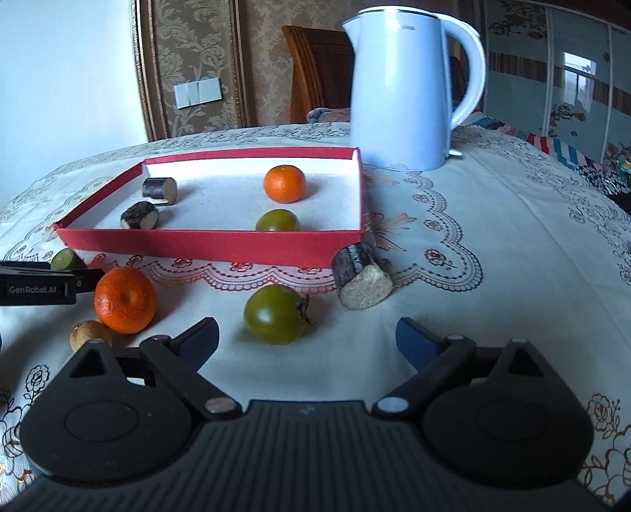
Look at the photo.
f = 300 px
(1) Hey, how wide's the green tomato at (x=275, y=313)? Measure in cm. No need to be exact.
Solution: 3 cm
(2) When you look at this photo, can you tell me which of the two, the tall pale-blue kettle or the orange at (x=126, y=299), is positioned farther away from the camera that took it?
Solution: the tall pale-blue kettle
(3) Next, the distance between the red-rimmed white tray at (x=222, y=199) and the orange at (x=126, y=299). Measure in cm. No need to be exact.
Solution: 18 cm
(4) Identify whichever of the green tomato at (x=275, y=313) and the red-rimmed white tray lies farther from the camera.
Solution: the red-rimmed white tray
